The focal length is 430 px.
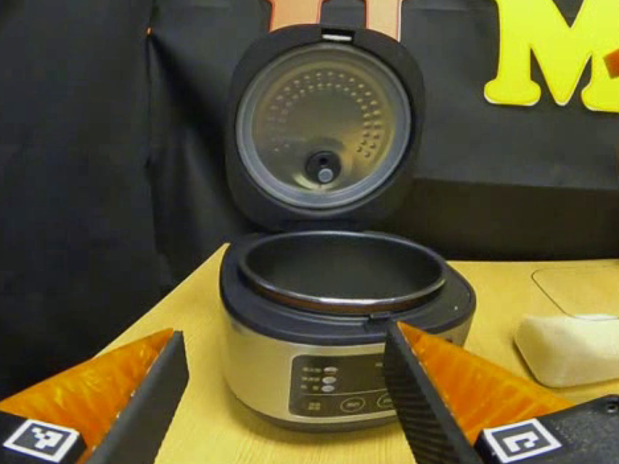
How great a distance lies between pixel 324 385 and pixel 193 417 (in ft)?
0.467

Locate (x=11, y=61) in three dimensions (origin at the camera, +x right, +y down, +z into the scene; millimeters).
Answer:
(-545, -321, 556)

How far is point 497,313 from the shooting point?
54.6cm

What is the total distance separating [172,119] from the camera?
2.695 feet

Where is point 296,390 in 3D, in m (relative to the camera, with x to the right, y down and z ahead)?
(-0.008, 0.125, 0.270)

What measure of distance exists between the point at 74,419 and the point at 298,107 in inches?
14.87

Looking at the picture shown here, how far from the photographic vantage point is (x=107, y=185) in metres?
0.780

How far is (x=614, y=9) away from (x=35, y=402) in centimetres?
90.7

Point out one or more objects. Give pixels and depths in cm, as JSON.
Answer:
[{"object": "rice cooker", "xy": [333, 313], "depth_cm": 28.3}]

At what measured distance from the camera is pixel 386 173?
444 mm

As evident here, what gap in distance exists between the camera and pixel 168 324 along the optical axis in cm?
48.1

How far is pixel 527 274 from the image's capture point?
0.683m

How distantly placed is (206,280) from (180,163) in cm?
35.0

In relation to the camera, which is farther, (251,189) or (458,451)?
(251,189)

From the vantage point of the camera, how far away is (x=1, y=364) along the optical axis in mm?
665

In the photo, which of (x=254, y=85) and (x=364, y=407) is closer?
(x=364, y=407)

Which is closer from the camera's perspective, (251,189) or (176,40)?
(251,189)

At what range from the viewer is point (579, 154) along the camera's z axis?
63.3 cm
